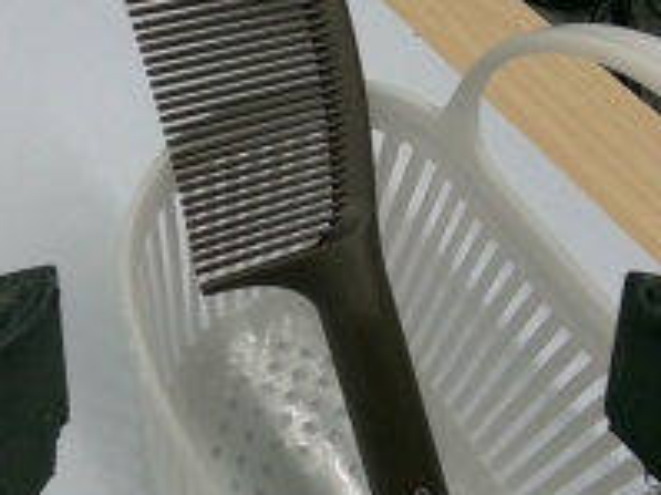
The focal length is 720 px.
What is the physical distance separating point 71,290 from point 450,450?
13.4 centimetres

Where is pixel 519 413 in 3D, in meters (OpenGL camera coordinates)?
(0.050, -0.045, -0.196)

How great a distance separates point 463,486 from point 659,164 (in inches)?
8.09

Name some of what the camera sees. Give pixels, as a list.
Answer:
- dark comb [303, 200]

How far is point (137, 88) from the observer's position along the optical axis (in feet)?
0.989

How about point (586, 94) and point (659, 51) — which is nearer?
point (659, 51)

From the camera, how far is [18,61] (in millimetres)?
299

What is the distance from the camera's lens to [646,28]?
4.973 ft

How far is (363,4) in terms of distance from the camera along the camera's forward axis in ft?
1.180

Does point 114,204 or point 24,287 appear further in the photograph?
point 114,204

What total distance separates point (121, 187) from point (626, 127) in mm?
241

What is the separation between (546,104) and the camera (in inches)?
13.80

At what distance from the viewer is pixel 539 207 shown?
0.299m

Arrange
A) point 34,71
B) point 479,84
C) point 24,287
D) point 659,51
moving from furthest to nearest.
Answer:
1. point 34,71
2. point 479,84
3. point 659,51
4. point 24,287

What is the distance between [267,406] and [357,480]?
0.035 m

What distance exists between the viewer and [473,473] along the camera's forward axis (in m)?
0.215

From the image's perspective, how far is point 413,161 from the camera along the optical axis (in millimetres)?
188

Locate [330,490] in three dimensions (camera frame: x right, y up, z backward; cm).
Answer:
(0.0, -7.1, -21.0)
